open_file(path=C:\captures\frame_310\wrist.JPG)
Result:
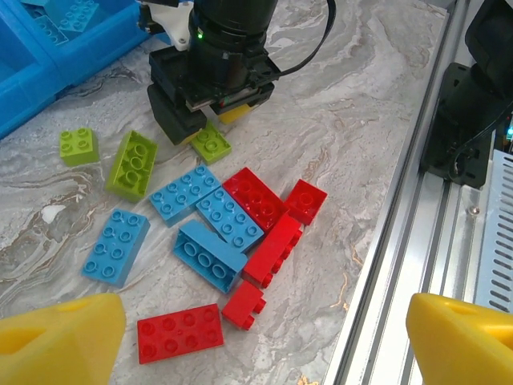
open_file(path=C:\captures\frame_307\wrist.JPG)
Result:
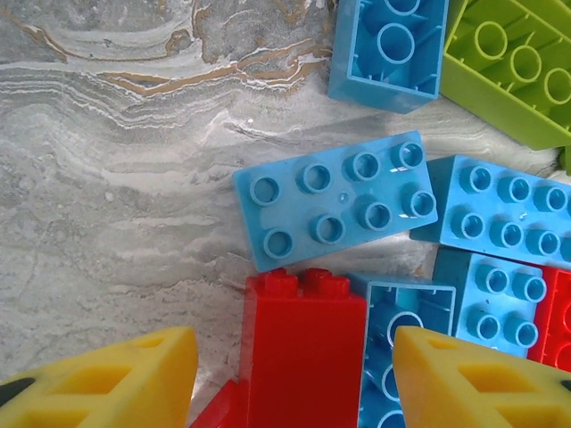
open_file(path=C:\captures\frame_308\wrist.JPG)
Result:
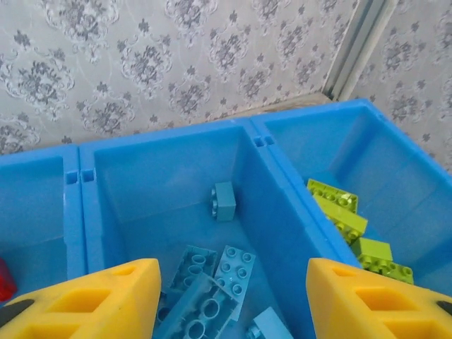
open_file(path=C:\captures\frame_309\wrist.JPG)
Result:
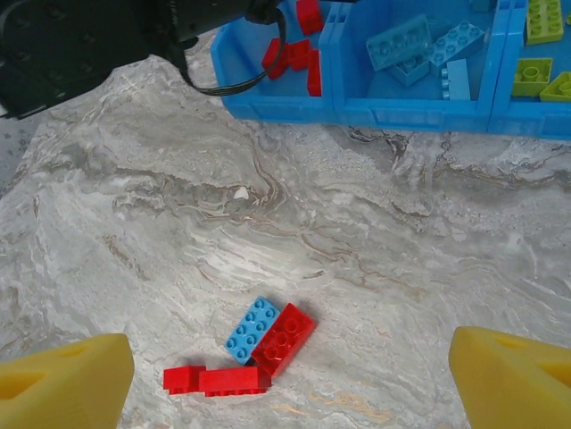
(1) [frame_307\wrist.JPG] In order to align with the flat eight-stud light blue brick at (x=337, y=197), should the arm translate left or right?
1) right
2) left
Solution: 1)
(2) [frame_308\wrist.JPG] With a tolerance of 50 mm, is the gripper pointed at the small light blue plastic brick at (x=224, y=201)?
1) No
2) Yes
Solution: 1)
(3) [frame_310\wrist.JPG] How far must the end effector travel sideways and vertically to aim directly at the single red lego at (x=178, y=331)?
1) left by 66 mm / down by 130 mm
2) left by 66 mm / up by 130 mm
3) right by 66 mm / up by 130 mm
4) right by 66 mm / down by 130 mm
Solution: 1)
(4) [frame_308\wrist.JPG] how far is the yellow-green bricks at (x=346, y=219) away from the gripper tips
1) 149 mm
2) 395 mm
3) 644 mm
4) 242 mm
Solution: 4)
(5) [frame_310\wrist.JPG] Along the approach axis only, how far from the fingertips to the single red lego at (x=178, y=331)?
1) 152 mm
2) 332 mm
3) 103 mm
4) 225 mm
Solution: 3)
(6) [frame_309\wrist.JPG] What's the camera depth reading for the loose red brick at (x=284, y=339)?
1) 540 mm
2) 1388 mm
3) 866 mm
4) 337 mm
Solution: 4)
